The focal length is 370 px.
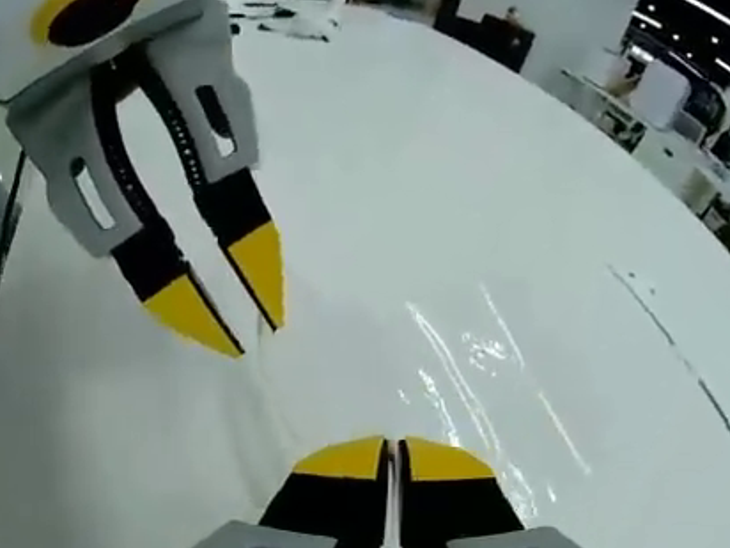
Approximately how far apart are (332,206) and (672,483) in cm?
37.6

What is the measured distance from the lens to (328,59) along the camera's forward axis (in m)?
0.629

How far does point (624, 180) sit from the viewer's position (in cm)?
62.2

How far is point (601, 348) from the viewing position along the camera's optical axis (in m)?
0.274

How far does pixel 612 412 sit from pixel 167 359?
1.013 feet

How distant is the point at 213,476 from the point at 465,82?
862 millimetres

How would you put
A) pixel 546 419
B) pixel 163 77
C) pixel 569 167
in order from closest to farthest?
1. pixel 163 77
2. pixel 546 419
3. pixel 569 167

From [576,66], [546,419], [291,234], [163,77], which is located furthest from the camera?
[576,66]

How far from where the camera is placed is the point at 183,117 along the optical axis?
0.345 ft

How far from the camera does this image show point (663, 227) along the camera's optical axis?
0.515m

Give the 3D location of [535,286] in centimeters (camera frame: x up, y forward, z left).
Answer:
(-1.2, 30.9, -15.2)

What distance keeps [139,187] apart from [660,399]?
39.5 centimetres

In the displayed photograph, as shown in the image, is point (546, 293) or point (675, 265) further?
point (675, 265)

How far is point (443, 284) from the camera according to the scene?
28.3cm

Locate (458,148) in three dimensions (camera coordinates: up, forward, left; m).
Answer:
(0.168, 0.469, -0.123)

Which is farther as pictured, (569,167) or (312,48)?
(312,48)

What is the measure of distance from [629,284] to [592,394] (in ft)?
0.631

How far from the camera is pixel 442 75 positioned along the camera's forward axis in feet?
2.425

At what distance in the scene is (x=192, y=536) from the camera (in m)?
0.129

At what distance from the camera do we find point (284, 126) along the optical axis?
1.303 feet

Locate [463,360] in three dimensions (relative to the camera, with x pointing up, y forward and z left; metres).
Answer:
(-0.058, 0.238, -0.065)

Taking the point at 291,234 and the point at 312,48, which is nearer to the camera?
the point at 291,234

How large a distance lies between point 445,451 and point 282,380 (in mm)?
126
